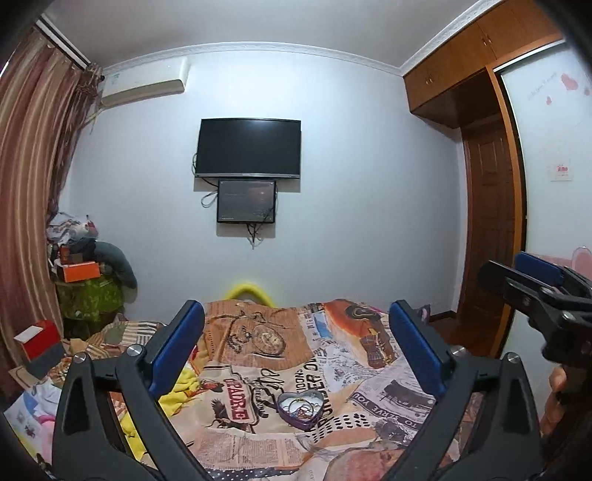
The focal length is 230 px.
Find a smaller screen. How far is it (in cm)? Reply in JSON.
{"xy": [246, 202], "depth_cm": 147.8}
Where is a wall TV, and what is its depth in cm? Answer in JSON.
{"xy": [248, 148], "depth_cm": 145.1}
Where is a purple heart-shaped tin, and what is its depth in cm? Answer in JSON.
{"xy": [300, 409], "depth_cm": 37.4}
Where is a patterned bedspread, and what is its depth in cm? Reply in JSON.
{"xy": [259, 370], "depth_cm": 61.3}
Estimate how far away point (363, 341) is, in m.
0.751
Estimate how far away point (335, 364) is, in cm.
56.9
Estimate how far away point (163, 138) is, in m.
1.398
